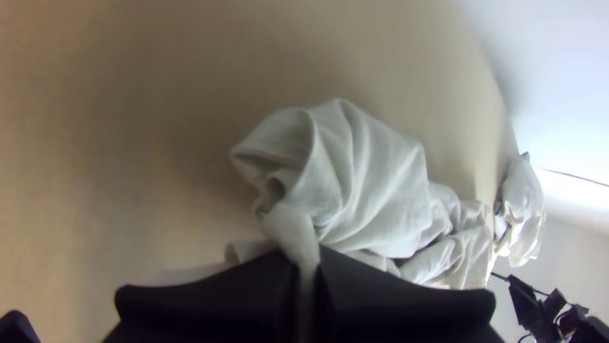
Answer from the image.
Which is nearest the camera out of pixel (374, 277) and pixel (78, 145)? -> pixel (374, 277)
Which is nearest the camera out of pixel (108, 23) and pixel (433, 132)? -> pixel (108, 23)
Which is nearest the camera out of pixel (354, 66) and pixel (431, 45)? -> pixel (354, 66)
If I'm looking through this camera, how far away is pixel (483, 133)? -> 42.5 centimetres
Can you estimate how far pixel (108, 23) is from pixel (78, 145)? -> 7.6 centimetres
How much is the distance from pixel (374, 277) to pixel (483, 133)? -> 49.7 centimetres
How far is it from pixel (433, 132) over to pixel (354, 66)? -> 15.5 centimetres
